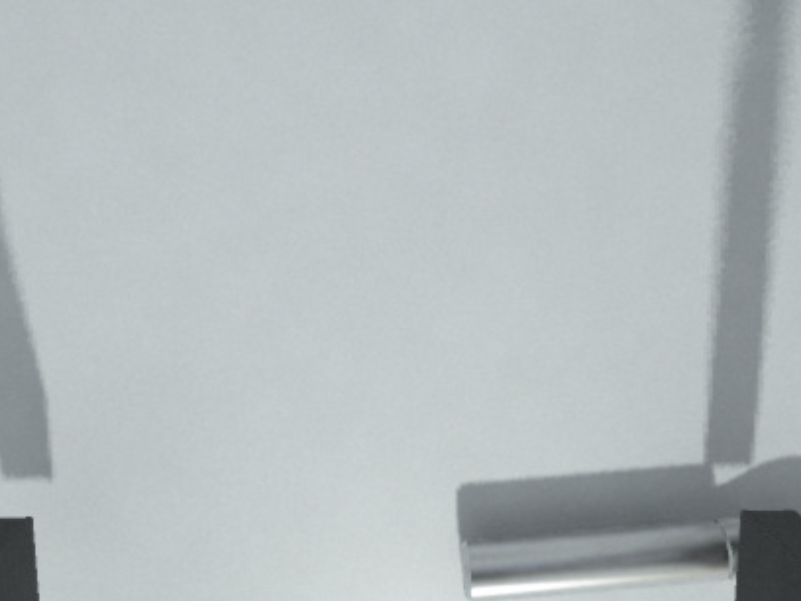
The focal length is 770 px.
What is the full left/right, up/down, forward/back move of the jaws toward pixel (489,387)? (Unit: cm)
right by 1.5, up by 2.1, forward by 1.1
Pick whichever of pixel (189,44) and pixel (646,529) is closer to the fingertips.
pixel (646,529)
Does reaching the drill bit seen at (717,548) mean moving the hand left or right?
right
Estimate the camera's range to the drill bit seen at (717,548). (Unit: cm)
10.9
